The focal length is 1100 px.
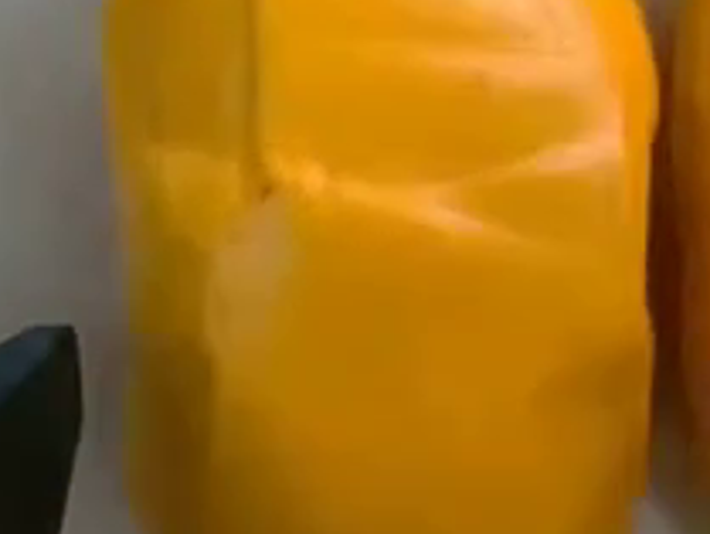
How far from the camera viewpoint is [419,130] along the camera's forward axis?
0.100 m

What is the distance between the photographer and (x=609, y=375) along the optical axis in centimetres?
10.4

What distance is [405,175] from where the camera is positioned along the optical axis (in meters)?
0.099

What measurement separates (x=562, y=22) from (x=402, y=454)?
43 mm

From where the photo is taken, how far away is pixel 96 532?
147 millimetres

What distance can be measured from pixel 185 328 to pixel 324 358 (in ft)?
0.043

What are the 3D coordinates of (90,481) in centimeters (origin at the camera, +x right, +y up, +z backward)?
(-3.5, -2.8, -14.7)

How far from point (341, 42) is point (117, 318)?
62 mm

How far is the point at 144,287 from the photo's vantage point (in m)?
0.104

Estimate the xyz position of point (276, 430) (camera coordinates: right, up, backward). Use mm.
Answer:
(-7, -14, -98)

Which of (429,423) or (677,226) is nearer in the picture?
(429,423)

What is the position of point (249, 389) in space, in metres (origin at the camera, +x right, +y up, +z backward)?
(-0.009, -0.011, -0.097)

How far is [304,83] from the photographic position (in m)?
0.098

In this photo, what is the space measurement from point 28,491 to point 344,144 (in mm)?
40

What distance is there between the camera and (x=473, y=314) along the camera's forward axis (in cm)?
9.9

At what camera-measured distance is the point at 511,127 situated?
0.332ft

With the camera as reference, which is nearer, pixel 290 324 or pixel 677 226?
pixel 290 324

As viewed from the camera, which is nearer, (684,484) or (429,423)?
(429,423)

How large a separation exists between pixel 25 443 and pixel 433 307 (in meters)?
0.036

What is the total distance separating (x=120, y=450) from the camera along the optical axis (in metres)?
0.147

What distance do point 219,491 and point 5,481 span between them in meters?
0.021
